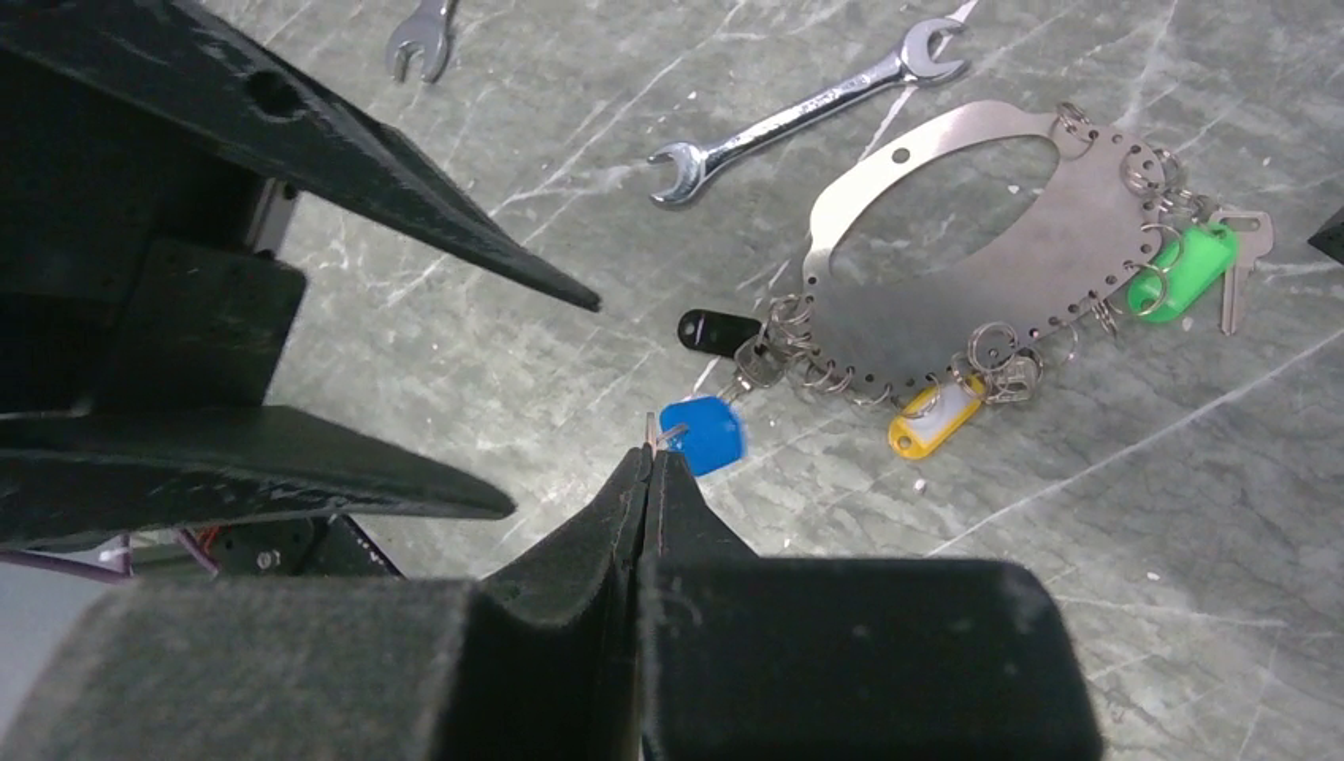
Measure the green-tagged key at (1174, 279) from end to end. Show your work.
Real size ~ 5.0 cm
Opposite edges: (1139, 315), (1226, 227)
Size in pixels = sqrt((1226 - 1139)**2 + (315 - 227)**2) = 124 px
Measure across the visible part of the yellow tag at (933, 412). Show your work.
Real size ~ 2.3 cm
Opposite edges: (918, 395), (952, 432)
Size in pixels = sqrt((952 - 918)**2 + (432 - 395)**2) = 50 px
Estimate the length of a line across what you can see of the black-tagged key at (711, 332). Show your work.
Real size ~ 3.6 cm
Opposite edges: (679, 326), (746, 339)
Size in pixels = sqrt((746 - 679)**2 + (339 - 326)**2) = 68 px
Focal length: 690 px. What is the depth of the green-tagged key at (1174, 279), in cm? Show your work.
Depth = focal length * real size / size in pixels = 690 * 5.0 / 124 = 27.8 cm
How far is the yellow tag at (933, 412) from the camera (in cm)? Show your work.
Depth = focal length * real size / size in pixels = 690 * 2.3 / 50 = 31.7 cm
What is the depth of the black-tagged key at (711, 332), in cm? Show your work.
Depth = focal length * real size / size in pixels = 690 * 3.6 / 68 = 36.5 cm
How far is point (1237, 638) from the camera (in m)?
0.27
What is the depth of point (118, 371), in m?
0.14
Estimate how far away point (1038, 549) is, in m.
0.30
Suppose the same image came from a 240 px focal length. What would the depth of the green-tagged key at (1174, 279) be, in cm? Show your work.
Depth = focal length * real size / size in pixels = 240 * 5.0 / 124 = 9.7 cm
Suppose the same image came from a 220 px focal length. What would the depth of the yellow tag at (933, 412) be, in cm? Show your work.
Depth = focal length * real size / size in pixels = 220 * 2.3 / 50 = 10.1 cm
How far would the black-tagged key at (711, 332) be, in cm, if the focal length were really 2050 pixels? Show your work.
Depth = focal length * real size / size in pixels = 2050 * 3.6 / 68 = 108.5 cm
